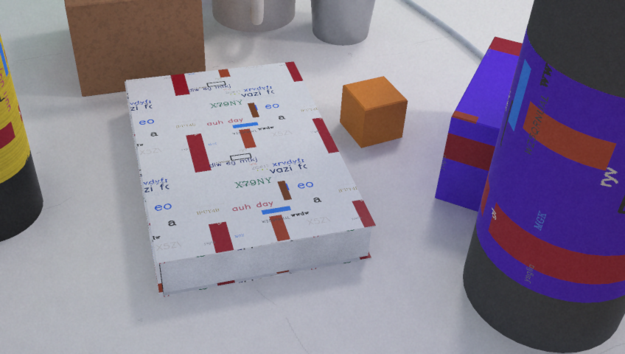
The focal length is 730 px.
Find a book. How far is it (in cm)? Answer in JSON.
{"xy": [241, 178], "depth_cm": 42.8}
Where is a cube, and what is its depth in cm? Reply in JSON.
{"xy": [373, 111], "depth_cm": 48.2}
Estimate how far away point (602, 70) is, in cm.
27.6
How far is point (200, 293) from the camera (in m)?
0.395
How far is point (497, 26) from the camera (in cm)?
64.3
